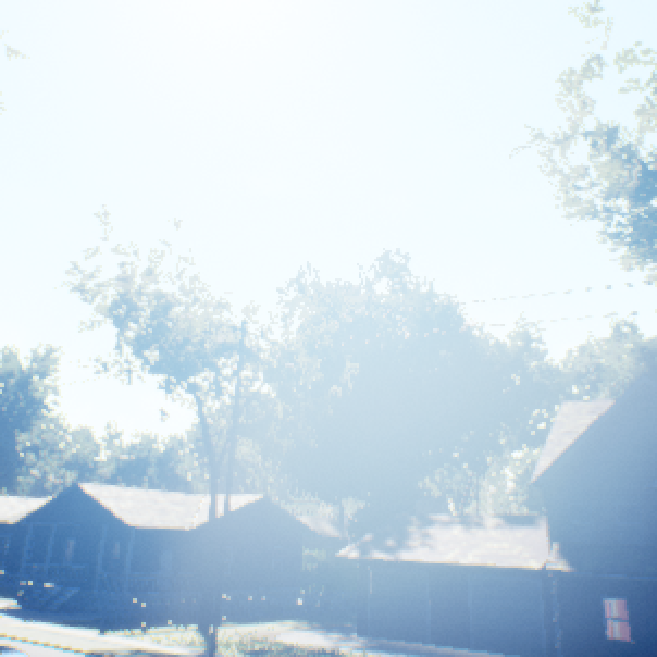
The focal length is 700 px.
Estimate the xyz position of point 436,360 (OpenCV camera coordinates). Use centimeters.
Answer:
(1030, 252, 6722)

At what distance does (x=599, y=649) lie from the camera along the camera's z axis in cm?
3032

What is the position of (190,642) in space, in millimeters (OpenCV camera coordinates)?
(-5720, 12754, 31659)

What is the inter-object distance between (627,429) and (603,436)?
3.51 feet

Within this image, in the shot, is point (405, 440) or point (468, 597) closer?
point (468, 597)

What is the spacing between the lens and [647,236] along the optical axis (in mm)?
21970

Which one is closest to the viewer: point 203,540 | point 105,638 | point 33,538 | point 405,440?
point 105,638

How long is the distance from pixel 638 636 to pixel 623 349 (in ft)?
163

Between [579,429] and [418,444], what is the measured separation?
101ft

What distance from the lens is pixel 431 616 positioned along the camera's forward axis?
34.9 meters

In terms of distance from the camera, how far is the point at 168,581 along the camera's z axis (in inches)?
1801

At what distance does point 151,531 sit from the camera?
47612 millimetres

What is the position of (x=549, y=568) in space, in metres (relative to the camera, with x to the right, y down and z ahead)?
(9.25, 9.69, 30.91)

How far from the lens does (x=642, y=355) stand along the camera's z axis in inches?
2593

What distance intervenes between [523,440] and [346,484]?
16.7 m

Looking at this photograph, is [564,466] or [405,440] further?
[405,440]

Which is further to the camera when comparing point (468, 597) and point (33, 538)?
point (33, 538)

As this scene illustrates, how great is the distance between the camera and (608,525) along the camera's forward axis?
31.0 metres

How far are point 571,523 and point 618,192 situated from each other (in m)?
16.3

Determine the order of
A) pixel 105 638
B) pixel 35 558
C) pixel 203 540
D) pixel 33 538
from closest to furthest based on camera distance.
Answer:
pixel 105 638, pixel 203 540, pixel 35 558, pixel 33 538

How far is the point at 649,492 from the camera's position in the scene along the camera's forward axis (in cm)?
3027

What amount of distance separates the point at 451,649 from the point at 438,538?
515 centimetres

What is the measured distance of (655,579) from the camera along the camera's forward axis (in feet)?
92.7
